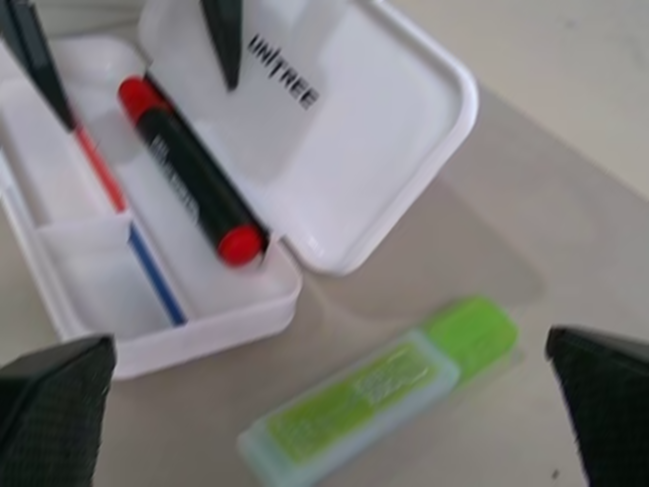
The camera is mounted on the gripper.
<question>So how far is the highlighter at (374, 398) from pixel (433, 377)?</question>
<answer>Looks like 2.5 cm.</answer>
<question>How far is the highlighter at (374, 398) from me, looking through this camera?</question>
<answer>It's about 20.8 cm away.</answer>
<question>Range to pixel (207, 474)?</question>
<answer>Roughly 19.4 cm.</answer>
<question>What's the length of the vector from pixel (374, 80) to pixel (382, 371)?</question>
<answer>Around 10.2 cm.</answer>
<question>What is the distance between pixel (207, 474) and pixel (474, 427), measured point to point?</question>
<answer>Around 9.5 cm, point to point.</answer>
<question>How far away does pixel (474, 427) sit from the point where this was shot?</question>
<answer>22.6 cm.</answer>
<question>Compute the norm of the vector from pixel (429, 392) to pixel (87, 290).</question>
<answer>~13.0 cm</answer>
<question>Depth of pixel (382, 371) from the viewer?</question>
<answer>21.7 cm from the camera.</answer>
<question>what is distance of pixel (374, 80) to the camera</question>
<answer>Around 23.6 cm.</answer>
